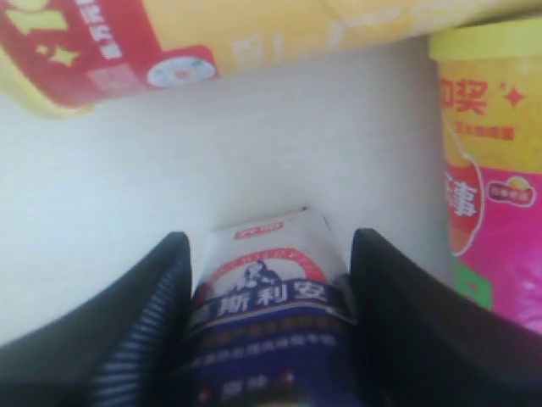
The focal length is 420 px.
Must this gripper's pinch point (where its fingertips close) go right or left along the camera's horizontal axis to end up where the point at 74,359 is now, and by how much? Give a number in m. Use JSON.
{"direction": "left", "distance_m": 0.032}

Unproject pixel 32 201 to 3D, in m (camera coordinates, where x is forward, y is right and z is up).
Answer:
(0.164, -0.092, -0.007)

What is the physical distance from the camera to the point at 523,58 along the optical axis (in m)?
0.10

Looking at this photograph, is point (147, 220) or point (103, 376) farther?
point (147, 220)

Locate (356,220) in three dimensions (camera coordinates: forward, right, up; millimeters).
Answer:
(172, 36, -15)

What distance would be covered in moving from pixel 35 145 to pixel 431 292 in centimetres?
14.6

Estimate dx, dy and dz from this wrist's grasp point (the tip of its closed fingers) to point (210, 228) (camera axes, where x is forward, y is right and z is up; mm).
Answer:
(51, -26, 14)

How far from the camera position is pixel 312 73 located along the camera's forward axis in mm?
157

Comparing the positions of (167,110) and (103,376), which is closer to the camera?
(103,376)

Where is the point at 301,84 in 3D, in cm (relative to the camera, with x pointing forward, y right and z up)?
(15.8, 1.2, 3.8)

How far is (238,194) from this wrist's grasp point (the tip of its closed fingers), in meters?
0.06

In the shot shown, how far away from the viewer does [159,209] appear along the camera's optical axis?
0.552ft

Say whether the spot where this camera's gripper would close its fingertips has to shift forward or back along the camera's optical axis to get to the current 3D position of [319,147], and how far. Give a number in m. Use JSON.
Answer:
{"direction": "forward", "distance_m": 0.045}

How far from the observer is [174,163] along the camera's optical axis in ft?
0.54

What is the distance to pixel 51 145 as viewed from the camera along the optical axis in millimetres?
159

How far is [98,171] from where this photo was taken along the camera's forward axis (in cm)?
16.3

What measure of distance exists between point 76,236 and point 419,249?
141mm

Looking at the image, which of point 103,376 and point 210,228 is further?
point 210,228

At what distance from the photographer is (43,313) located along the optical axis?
175 mm

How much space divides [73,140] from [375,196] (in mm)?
120

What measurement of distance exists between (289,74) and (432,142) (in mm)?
63

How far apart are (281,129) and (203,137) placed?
31 millimetres

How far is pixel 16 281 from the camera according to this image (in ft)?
0.56

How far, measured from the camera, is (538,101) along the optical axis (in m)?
0.10

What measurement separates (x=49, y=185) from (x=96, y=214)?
0.068 ft
